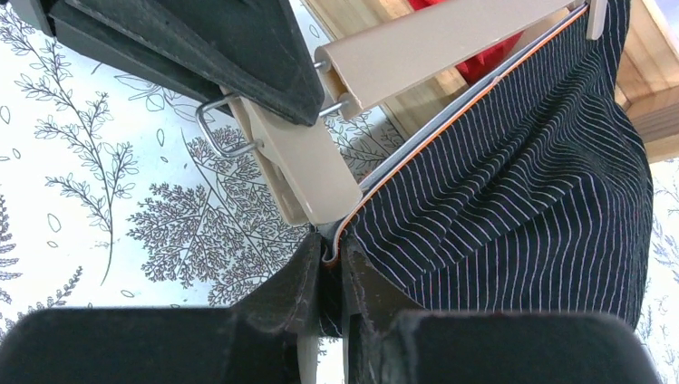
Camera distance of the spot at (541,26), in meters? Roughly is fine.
0.22
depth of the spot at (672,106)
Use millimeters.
258
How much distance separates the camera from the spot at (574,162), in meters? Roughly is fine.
0.23
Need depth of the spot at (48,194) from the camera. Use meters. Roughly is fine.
0.17
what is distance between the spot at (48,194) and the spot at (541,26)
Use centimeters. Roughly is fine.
27
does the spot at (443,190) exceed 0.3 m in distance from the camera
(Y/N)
N.
